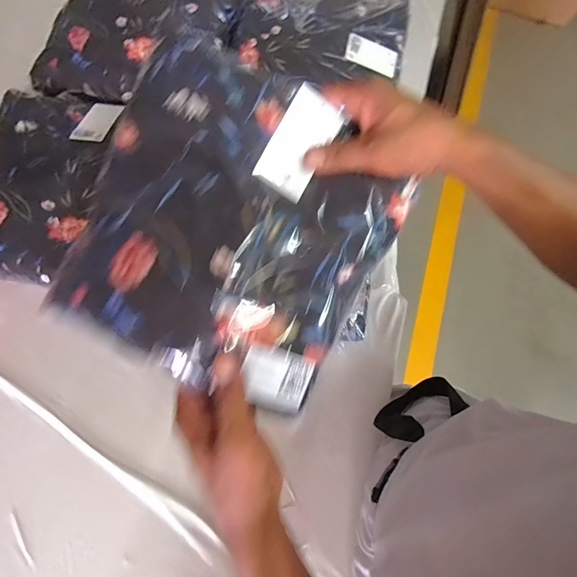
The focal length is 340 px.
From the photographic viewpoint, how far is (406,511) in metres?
0.330

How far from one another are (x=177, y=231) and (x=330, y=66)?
38.0cm

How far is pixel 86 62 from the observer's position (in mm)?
478

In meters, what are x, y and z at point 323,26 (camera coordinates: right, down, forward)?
(0.051, -0.382, 0.499)

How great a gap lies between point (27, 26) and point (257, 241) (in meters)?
0.762

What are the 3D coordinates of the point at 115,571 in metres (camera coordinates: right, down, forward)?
(-0.239, 0.392, 0.474)

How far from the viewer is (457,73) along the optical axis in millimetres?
1162

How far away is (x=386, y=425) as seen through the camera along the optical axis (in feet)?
1.511

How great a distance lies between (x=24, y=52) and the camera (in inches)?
25.91

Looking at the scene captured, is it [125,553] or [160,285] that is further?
[125,553]

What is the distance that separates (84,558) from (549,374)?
1602 mm

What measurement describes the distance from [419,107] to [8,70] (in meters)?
0.792

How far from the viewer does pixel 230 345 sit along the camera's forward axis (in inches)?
9.32

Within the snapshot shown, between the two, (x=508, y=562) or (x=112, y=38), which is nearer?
(x=508, y=562)

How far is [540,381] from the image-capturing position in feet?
4.552

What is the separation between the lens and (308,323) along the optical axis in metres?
0.272

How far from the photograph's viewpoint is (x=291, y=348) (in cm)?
26.2

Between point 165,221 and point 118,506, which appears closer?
point 165,221

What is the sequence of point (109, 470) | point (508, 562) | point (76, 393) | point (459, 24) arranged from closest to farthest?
1. point (508, 562)
2. point (109, 470)
3. point (76, 393)
4. point (459, 24)

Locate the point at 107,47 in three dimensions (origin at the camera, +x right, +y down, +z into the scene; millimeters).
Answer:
(-252, -334, 474)

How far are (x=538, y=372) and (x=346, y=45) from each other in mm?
1464

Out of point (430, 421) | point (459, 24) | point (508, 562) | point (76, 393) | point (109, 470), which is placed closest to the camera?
point (508, 562)

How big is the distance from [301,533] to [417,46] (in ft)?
3.440
